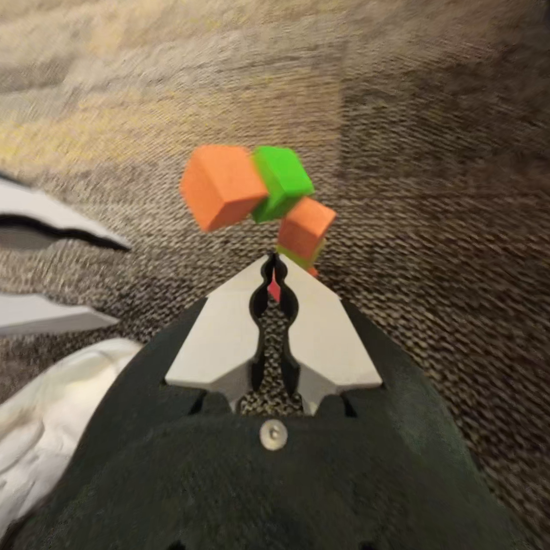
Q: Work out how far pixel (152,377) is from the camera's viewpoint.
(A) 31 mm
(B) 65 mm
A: B
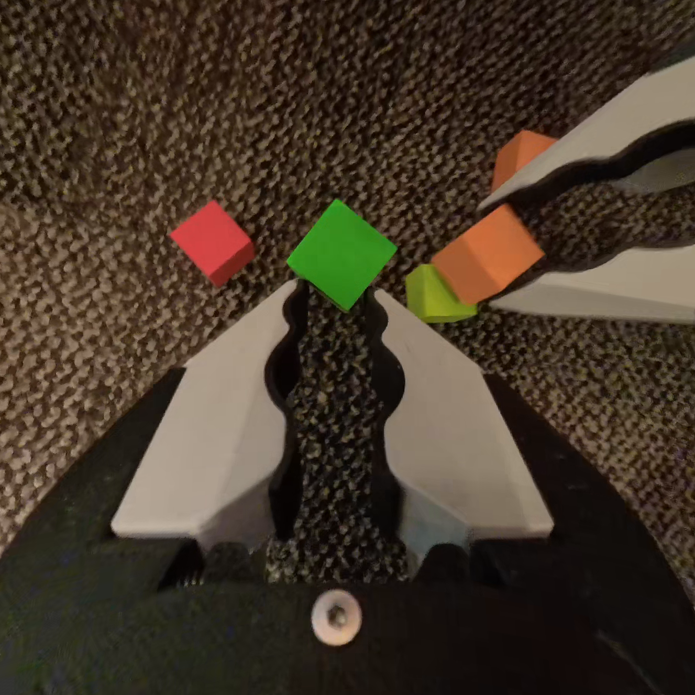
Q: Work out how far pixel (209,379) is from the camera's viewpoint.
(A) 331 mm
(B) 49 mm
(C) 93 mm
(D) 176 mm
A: C
